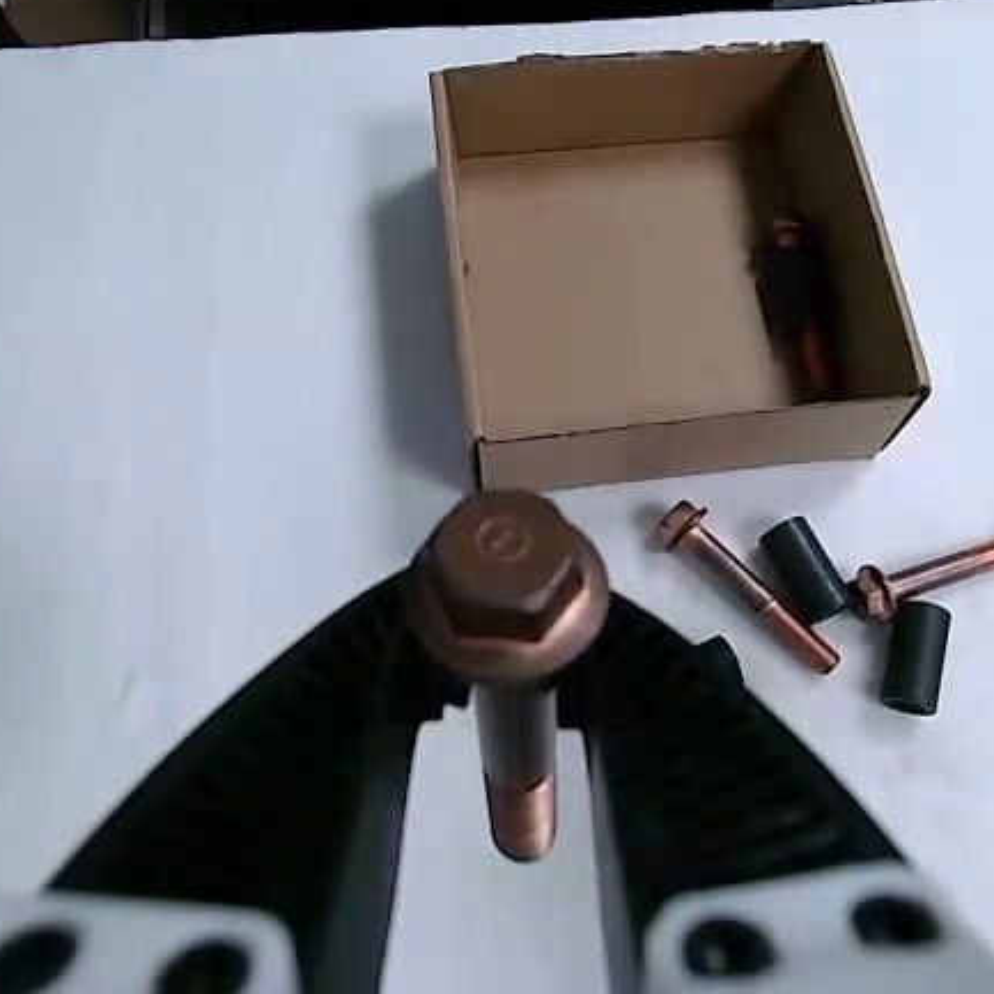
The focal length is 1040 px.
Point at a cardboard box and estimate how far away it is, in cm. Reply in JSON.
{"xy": [669, 432], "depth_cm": 33.0}
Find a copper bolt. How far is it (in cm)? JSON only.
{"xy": [508, 579], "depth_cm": 10.4}
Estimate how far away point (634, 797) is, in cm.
9.4
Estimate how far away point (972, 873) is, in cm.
31.9
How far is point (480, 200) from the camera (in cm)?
40.2
